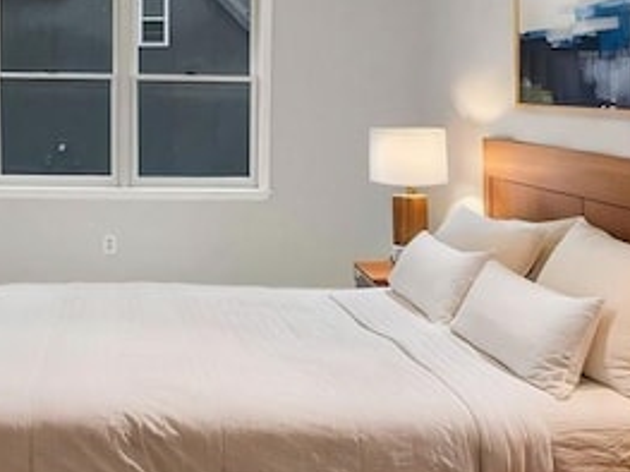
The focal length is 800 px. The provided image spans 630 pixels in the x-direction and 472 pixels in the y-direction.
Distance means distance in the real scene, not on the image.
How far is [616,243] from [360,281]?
1.53 m

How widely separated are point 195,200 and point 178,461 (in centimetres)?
293

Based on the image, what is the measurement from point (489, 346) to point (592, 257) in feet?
1.59

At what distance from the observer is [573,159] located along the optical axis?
3.48 metres

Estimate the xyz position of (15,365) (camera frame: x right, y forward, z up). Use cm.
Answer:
(-92, 243, -40)

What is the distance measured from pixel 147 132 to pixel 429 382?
3.09 metres

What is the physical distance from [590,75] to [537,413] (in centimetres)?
152

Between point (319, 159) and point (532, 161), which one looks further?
point (319, 159)

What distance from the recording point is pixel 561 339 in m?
2.64

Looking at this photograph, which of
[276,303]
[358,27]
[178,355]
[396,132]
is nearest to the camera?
[178,355]

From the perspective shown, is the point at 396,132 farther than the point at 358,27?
No

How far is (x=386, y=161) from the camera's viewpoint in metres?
4.21

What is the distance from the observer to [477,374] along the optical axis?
2.69 metres

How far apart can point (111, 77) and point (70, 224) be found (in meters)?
0.98

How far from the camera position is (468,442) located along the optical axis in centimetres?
242

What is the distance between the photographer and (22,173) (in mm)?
4973

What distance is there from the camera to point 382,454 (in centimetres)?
236

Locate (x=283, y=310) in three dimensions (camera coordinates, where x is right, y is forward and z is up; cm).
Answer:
(-14, 332, -29)

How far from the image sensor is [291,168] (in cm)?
513

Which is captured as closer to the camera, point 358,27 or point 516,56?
point 516,56

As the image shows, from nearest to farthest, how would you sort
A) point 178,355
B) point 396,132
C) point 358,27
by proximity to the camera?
point 178,355
point 396,132
point 358,27

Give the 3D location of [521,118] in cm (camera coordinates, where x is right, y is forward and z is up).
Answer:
(93, 398, 57)

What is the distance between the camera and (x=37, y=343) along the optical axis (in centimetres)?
263
